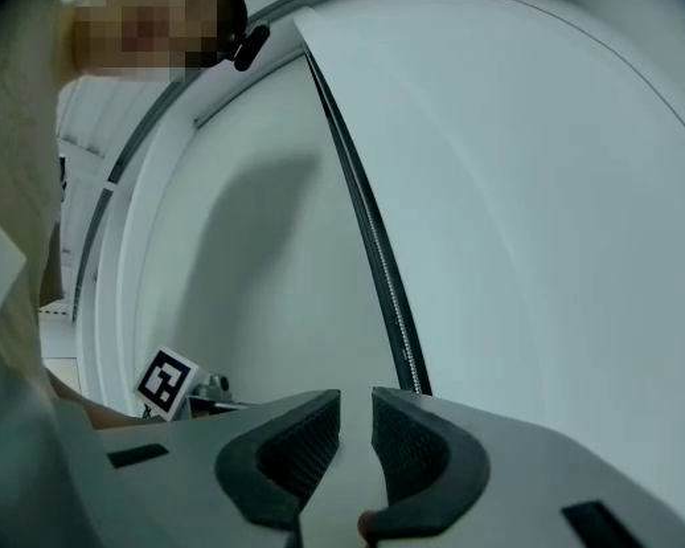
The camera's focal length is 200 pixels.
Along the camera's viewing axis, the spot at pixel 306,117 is 475 mm out.
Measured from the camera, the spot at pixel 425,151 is 174 mm away.
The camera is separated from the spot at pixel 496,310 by 126 mm.
